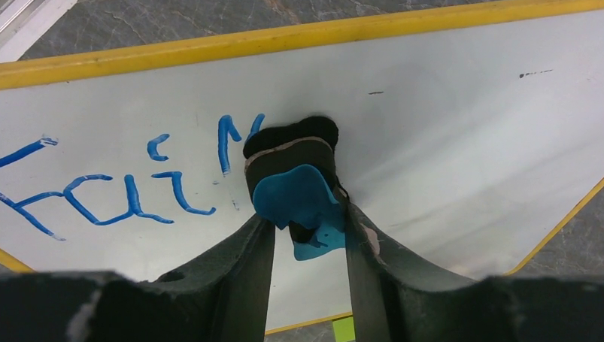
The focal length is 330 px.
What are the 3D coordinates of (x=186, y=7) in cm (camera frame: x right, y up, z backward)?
(-9.9, 14.1, -28.4)

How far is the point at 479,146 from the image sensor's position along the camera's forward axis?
157mm

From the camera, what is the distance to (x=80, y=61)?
3.82 inches

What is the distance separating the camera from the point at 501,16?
0.108 meters

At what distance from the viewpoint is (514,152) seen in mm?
166

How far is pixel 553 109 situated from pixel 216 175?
0.157 metres

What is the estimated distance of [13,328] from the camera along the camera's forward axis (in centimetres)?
3.2

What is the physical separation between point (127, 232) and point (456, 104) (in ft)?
0.524

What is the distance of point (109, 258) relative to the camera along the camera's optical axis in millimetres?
168

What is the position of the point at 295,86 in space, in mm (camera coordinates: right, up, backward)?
(-2, 30, -114)

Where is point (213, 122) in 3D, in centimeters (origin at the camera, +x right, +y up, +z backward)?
(-3.2, 1.8, -12.0)

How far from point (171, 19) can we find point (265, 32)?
0.738 ft

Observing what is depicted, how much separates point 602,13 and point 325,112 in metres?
0.106

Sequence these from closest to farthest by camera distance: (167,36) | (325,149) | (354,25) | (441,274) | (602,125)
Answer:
(441,274) → (354,25) → (325,149) → (602,125) → (167,36)

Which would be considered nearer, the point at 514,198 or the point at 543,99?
the point at 543,99

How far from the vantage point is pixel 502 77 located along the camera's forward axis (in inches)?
5.02

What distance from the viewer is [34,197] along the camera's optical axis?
0.426 feet

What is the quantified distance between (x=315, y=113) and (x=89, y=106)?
0.249ft

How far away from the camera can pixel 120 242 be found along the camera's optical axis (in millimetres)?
161

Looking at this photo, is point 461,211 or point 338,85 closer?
point 338,85

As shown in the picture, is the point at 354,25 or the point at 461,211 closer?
the point at 354,25

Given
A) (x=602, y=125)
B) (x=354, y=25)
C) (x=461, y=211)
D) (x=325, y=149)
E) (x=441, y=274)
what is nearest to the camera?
(x=441, y=274)
